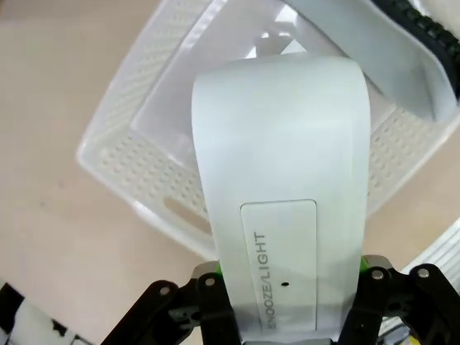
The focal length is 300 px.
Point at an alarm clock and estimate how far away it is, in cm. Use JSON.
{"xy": [281, 156], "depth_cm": 7.6}
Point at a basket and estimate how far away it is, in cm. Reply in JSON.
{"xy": [140, 106], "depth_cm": 27.0}
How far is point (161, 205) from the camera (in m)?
0.24
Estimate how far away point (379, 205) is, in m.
0.31
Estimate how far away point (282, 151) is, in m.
0.08
